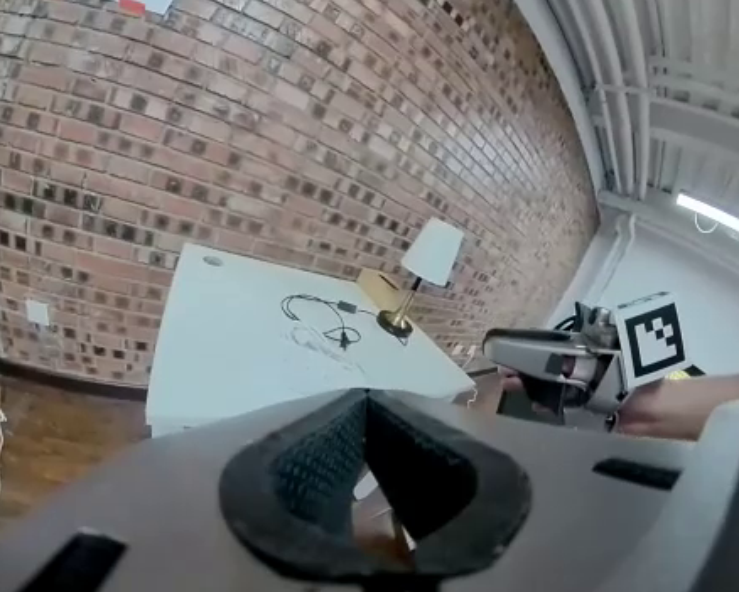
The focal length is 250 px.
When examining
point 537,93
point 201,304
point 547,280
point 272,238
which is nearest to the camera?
point 201,304

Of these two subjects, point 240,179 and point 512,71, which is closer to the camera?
point 240,179

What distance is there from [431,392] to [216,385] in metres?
0.474

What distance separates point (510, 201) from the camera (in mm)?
1378

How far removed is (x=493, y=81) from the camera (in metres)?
0.880

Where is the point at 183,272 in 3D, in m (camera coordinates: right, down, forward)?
(-0.459, -0.049, 0.539)

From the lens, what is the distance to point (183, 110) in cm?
47.5

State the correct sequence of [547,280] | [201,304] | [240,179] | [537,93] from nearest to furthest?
[201,304]
[240,179]
[537,93]
[547,280]

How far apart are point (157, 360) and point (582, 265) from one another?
411.5cm

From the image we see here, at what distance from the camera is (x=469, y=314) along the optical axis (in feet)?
5.896

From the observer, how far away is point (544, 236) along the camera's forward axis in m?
1.860

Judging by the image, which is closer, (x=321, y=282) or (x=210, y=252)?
(x=210, y=252)

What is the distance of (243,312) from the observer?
0.541 metres

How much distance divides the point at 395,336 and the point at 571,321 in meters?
0.552

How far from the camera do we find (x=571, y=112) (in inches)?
50.36

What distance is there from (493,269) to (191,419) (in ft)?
5.843

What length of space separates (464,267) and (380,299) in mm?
750

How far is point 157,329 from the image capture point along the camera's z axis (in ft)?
2.467

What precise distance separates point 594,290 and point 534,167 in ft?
7.557

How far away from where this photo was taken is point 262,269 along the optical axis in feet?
2.565

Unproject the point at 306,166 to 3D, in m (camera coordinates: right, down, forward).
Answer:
(-0.203, -0.415, 0.736)

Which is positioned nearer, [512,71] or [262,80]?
[262,80]

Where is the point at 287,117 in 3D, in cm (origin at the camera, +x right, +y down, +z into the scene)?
(-24.3, -52.8, 62.4)
